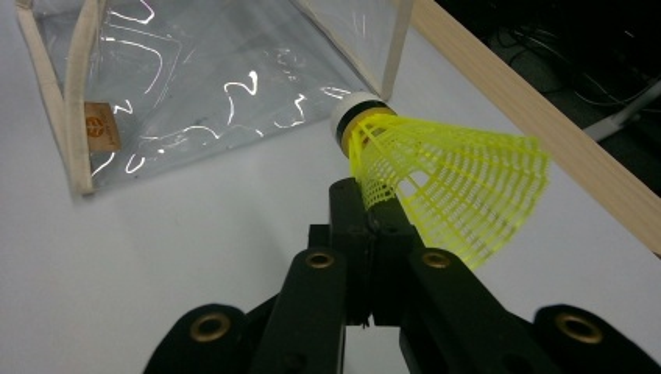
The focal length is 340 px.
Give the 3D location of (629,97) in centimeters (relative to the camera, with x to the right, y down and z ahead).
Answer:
(124.5, -37.0, 140.0)

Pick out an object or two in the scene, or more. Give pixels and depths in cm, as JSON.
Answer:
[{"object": "bag", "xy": [217, 70], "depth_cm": 29.3}, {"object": "shuttlecock", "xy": [445, 179], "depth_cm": 11.1}]

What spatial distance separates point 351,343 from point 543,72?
1.651 m

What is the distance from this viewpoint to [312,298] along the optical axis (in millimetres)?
60

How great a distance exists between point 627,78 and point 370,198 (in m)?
1.943

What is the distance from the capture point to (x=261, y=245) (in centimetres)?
21.9

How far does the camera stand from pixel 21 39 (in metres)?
0.280

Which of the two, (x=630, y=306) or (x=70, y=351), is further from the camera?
(x=630, y=306)

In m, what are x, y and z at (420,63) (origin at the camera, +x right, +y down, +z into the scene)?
(0.091, -0.125, 0.342)

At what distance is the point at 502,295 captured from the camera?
22.5cm

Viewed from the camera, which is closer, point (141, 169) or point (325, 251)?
point (325, 251)

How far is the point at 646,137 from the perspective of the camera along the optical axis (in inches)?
51.44

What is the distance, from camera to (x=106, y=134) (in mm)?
219

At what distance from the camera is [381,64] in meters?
0.291

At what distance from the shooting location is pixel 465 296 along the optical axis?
2.38 inches

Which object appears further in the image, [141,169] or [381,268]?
[141,169]

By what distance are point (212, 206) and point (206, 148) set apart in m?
0.048

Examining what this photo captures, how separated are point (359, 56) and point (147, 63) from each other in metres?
0.186
